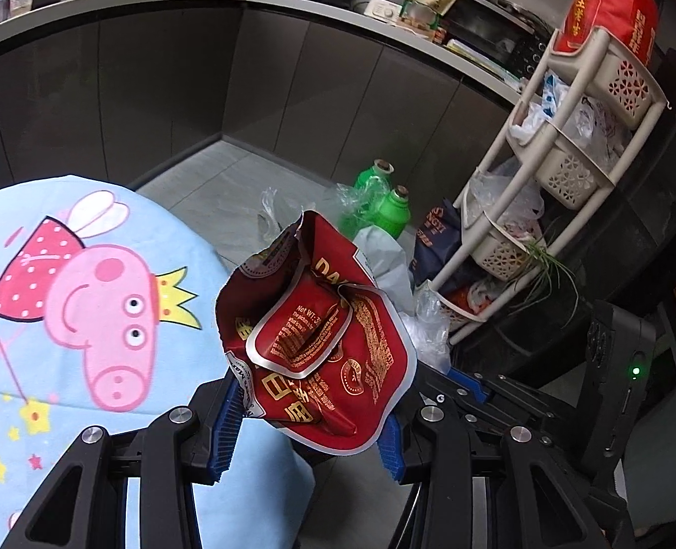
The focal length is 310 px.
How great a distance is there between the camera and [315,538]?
1.807 feet

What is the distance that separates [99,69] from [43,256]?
0.761 metres

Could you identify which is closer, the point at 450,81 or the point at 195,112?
the point at 450,81

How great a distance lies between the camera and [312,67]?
1013 mm

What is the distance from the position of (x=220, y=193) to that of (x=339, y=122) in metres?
0.561

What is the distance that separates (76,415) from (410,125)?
1.219 m

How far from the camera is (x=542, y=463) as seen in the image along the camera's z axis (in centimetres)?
5.6

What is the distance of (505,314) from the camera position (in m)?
0.835

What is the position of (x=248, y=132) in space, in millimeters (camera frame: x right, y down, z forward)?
(-413, -683, 1316)

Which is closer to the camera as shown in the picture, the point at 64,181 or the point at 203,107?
the point at 64,181

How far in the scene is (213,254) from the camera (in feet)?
0.882

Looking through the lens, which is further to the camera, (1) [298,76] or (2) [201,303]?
(1) [298,76]

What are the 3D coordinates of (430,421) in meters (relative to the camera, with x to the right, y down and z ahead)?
(0.026, 0.040, 0.075)

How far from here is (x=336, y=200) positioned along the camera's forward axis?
91.5cm

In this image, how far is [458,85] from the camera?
88.2 centimetres

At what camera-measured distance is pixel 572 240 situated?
62.2cm

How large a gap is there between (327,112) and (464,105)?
539mm

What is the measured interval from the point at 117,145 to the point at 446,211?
1.104m

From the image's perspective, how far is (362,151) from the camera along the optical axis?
1199mm

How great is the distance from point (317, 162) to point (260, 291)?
1307 millimetres

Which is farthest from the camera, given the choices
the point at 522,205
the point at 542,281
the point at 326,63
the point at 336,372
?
the point at 326,63

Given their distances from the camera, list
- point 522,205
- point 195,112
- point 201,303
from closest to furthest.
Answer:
point 201,303, point 522,205, point 195,112

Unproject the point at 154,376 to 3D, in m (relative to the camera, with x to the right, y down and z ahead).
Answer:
(-0.129, 0.073, 0.181)
